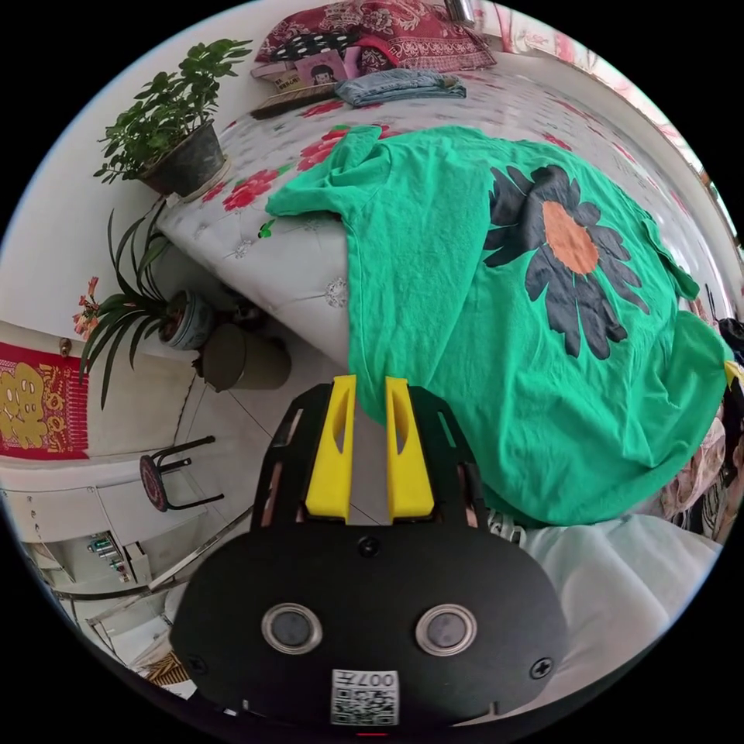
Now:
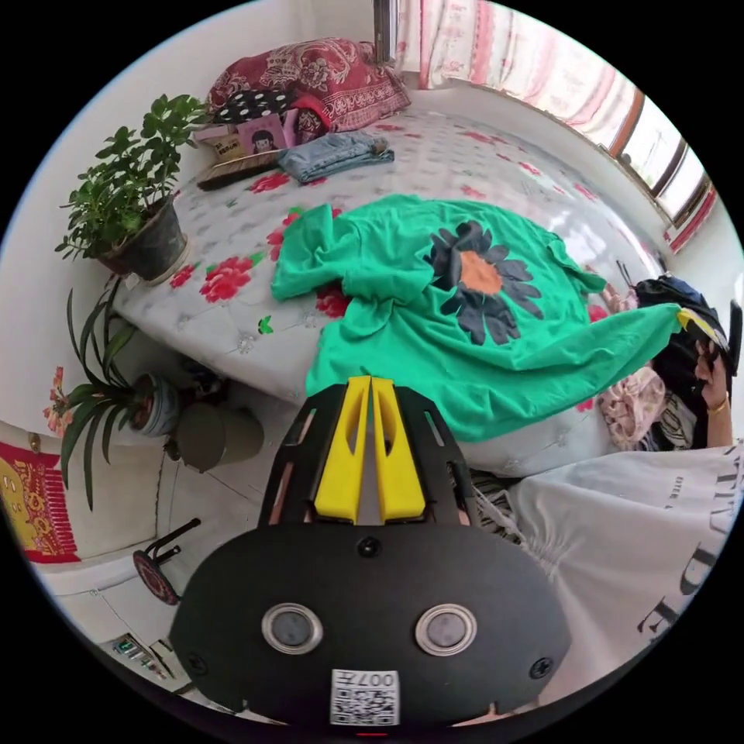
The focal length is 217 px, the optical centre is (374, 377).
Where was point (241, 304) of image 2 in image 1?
[252, 210]
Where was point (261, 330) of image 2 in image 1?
[261, 234]
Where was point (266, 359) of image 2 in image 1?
[255, 265]
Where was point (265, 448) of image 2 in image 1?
[289, 383]
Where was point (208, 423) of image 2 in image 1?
[232, 345]
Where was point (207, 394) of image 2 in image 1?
[244, 318]
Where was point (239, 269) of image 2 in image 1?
[263, 180]
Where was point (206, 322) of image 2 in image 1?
[218, 228]
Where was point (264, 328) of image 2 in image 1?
[264, 232]
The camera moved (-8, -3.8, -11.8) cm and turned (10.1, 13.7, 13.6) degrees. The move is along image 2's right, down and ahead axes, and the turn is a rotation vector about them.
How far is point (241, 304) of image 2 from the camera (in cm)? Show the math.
Match in image 1: (252, 210)
Lens distortion: too large to triangulate
Depth by eye ~ 39.1 cm
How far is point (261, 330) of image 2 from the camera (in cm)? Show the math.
Match in image 1: (261, 234)
Lens distortion: too large to triangulate
Depth by eye ~ 37.4 cm
